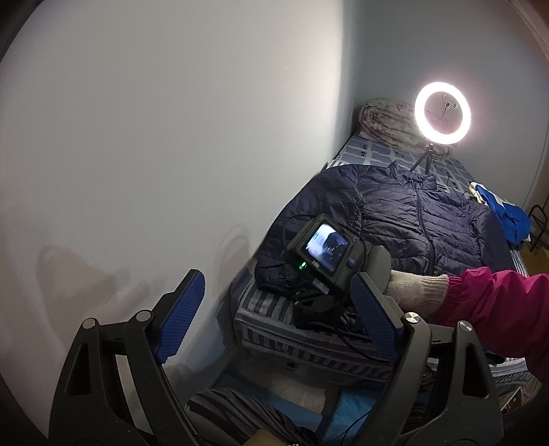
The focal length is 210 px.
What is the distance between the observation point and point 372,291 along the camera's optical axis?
0.093m

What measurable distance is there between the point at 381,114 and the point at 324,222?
1274mm

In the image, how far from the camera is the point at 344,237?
0.265 metres

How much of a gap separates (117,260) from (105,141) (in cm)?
10.7

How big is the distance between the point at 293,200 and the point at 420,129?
628 mm

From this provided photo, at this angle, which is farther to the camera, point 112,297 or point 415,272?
point 415,272

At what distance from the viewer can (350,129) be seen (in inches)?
49.09

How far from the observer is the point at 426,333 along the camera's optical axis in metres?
0.061

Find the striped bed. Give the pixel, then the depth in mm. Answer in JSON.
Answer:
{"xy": [271, 326], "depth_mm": 325}

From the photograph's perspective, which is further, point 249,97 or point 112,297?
point 249,97

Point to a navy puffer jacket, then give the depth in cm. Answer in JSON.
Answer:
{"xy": [405, 219], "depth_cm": 52.2}

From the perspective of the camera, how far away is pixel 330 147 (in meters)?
0.823

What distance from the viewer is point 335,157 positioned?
3.128 feet

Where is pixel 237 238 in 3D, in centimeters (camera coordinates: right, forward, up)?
(-6.4, 36.3, -3.5)

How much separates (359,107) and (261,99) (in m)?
1.299

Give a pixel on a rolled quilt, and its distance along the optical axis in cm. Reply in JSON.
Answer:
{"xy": [388, 120], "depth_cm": 114.3}

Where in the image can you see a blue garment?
(508, 216)

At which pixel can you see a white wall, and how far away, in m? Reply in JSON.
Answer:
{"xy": [154, 137], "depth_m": 0.158}

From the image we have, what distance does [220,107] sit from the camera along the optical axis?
22.2 cm

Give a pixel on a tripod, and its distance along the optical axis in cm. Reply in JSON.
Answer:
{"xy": [429, 149], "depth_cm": 69.1}

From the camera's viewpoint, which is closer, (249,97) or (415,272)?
(249,97)

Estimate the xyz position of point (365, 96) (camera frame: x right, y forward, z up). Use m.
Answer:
(0.704, 1.340, 0.944)

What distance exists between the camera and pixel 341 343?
29.3 cm
